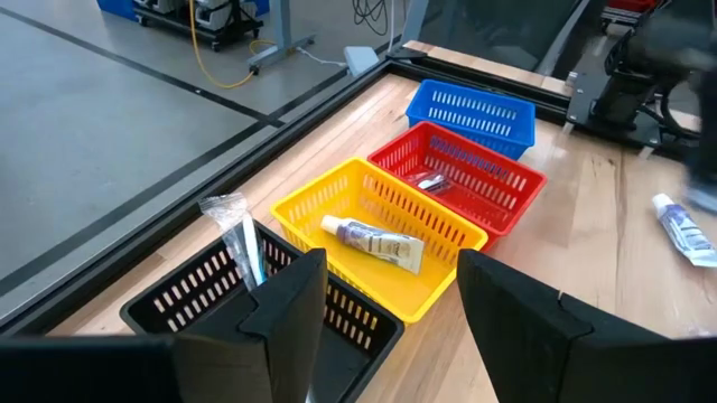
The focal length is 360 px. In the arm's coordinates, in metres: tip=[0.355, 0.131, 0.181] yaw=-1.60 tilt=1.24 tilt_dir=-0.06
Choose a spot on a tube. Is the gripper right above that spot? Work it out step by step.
Tube: at (397, 247)
Going straight down, the gripper lands: below the image
Gap right in the image ≈ 0.035 m
Gap up in the image ≈ 0.154 m
Image right, in the arm's axes = (cos(yaw), sin(yaw)) = (cos(-1.60), sin(-1.60)) = (-0.029, -1.000)
Image up, in the arm's axes = (-sin(yaw), cos(yaw)) = (1.000, -0.029)
Move = gap right × image right + gap up × image up = 0.035 × (-0.029, -1.000) + 0.154 × (1.000, -0.029) = (0.153, -0.039) m
New position = tip + move = (0.355, 0.131) + (0.153, -0.039) = (0.508, 0.092) m
Length of the move = √(0.153² + (-0.039)²) = 0.158 m
Lined up (within 0.02 m)? 0.158 ≥ 0.02, so no
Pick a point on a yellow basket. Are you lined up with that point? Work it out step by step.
Yellow basket: at (354, 191)
Going straight down, the gripper lands: below the image
Gap right in the image ≈ -0.005 m
Gap up in the image ≈ 0.226 m
Image right, in the arm's axes = (cos(yaw), sin(yaw)) = (cos(-1.60), sin(-1.60)) = (-0.029, -1.000)
Image up, in the arm's axes = (-sin(yaw), cos(yaw)) = (1.000, -0.029)
Move = gap right × image right + gap up × image up = -0.005 × (-0.029, -1.000) + 0.226 × (1.000, -0.029) = (0.226, -0.002) m
New position = tip + move = (0.355, 0.131) + (0.226, -0.002) = (0.581, 0.129) m
Length of the move = √(0.226² + (-0.002)²) = 0.226 m
Lined up (within 0.02 m)? 0.226 ≥ 0.02, so no
